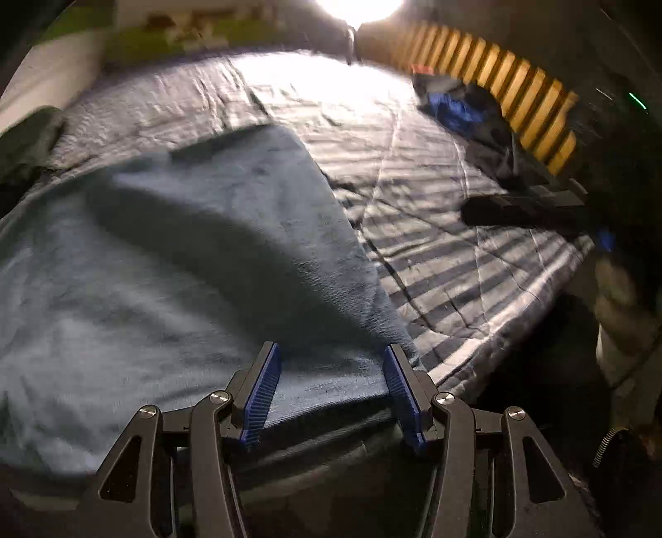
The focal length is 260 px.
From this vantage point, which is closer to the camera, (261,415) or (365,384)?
(261,415)

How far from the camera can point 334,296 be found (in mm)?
140

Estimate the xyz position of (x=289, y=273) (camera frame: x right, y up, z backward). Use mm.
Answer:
(-24, 4, -142)

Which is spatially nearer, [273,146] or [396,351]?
[396,351]

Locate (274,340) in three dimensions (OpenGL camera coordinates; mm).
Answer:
(-31, -32, -131)

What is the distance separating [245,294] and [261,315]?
0.051ft

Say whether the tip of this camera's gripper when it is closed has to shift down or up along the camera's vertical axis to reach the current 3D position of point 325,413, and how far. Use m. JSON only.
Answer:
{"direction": "down", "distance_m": 0.030}

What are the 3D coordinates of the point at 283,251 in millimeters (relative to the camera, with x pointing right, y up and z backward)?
(-28, 17, -145)

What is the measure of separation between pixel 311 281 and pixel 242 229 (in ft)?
0.177

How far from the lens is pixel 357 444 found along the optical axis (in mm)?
113

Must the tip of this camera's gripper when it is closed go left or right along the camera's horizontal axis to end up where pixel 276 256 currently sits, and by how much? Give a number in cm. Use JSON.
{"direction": "left", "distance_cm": 3.2}

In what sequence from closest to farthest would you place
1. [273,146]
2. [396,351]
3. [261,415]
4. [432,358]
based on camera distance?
[261,415]
[396,351]
[432,358]
[273,146]

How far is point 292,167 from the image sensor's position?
190mm

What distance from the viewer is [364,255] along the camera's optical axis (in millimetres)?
161

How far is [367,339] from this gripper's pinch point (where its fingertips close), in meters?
0.020

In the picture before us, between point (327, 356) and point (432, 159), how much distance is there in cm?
28.8

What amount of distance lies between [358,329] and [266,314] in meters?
0.051

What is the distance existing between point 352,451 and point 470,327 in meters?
0.121

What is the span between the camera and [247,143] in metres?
0.199

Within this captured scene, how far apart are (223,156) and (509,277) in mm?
287

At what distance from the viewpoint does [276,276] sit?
0.142m

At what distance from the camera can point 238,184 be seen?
6.81 inches

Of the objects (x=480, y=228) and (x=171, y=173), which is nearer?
(x=171, y=173)

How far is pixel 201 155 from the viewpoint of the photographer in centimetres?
18.2

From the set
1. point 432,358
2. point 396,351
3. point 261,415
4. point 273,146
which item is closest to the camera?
point 261,415

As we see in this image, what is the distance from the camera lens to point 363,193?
21.5cm

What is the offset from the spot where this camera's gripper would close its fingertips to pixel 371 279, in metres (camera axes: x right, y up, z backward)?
(0.024, 0.035, -0.022)
